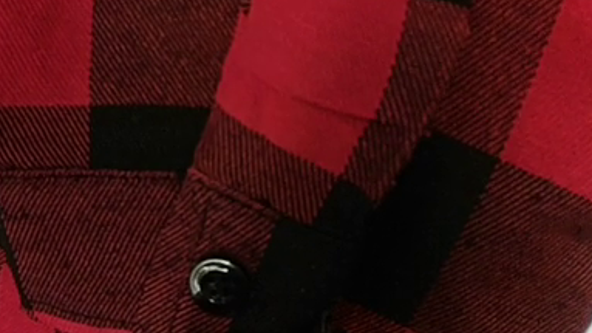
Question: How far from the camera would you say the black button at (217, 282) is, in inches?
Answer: 3.8 in

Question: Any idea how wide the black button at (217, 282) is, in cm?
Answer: 1.1 cm

